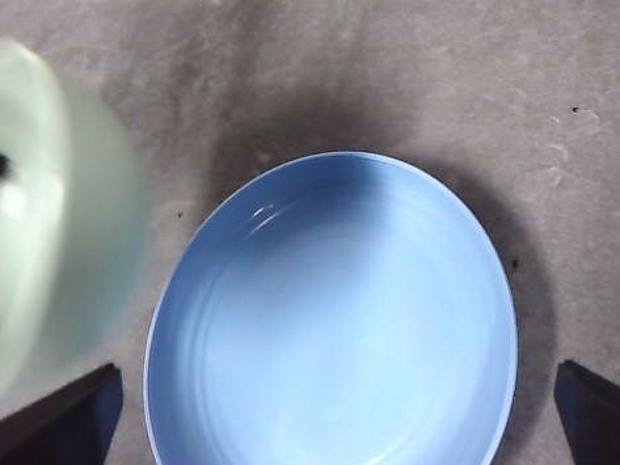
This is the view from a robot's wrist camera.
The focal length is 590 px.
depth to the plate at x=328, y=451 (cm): 28.9
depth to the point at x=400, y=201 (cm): 30.3
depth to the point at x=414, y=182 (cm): 28.7
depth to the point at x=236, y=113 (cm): 39.7
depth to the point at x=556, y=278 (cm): 26.5
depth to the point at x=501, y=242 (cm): 28.3
